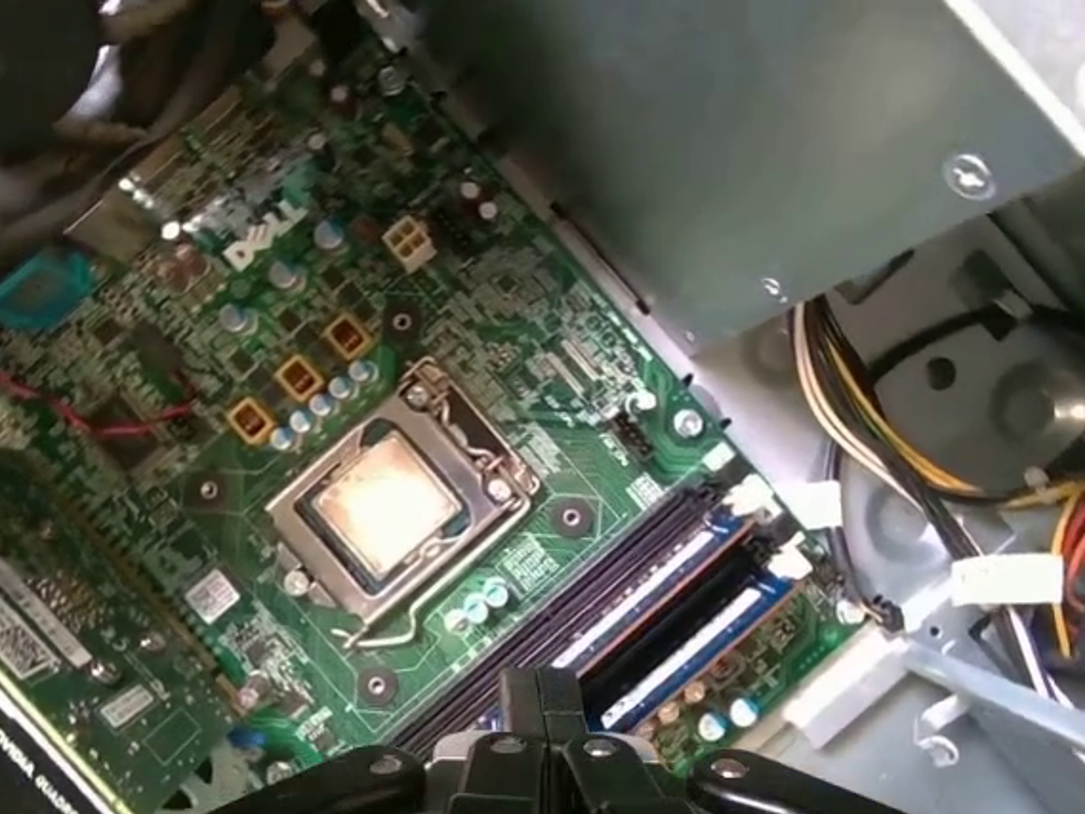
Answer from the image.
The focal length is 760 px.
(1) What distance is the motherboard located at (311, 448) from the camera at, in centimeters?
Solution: 21.7 cm.
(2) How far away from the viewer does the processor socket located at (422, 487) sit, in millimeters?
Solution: 215 mm.
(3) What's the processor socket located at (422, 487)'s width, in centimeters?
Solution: 7.0 cm.
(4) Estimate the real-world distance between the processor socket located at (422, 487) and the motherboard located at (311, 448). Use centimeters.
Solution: 3.4 cm.
